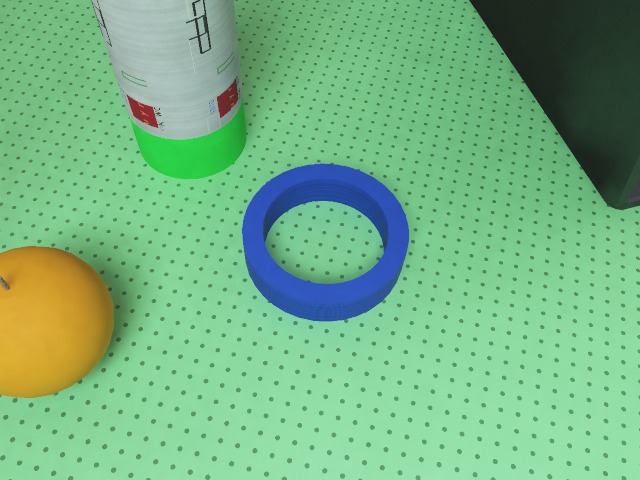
The range from the camera to the spot at x=578, y=124 is 16.1 inches.
The range from the camera to the spot at x=48, y=365 is 11.2 inches.
The range from the camera to the spot at x=99, y=75 is 18.1 inches.
The range from the camera to the spot at x=503, y=22 is 18.5 inches.
The range from the camera to the spot at x=306, y=295 is 13.4 inches.
